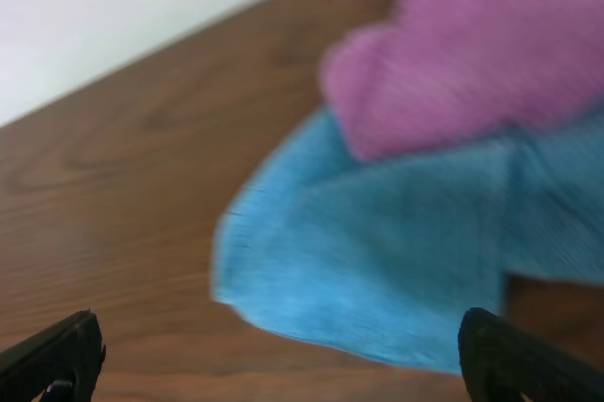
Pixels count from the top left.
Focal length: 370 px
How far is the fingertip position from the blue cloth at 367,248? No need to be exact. Roughly 105 mm.
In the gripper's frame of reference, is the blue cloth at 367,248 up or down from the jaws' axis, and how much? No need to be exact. Down by 28 mm.
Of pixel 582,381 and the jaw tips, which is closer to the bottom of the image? Pixel 582,381.
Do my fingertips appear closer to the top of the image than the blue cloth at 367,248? No.
